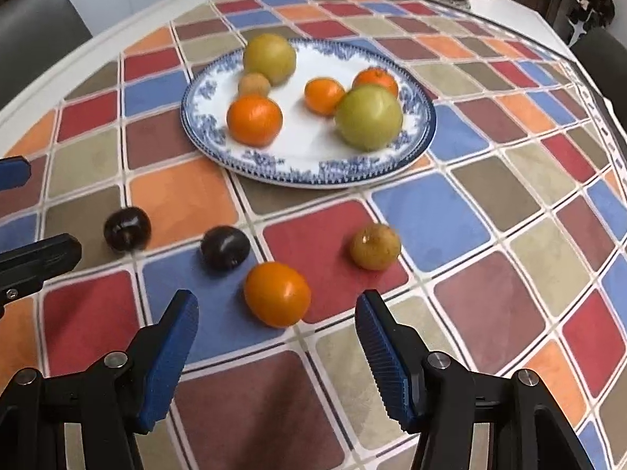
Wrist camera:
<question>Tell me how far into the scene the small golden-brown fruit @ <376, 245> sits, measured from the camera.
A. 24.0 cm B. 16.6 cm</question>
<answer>B. 16.6 cm</answer>
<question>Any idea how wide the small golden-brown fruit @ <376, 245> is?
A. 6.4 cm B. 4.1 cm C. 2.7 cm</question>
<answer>C. 2.7 cm</answer>
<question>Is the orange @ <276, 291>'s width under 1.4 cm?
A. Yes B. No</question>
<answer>B. No</answer>
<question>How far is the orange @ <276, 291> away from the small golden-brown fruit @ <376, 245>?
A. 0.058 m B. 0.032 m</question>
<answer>A. 0.058 m</answer>
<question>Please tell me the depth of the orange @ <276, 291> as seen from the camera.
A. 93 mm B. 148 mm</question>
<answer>B. 148 mm</answer>
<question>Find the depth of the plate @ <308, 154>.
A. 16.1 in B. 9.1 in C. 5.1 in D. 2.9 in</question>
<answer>B. 9.1 in</answer>
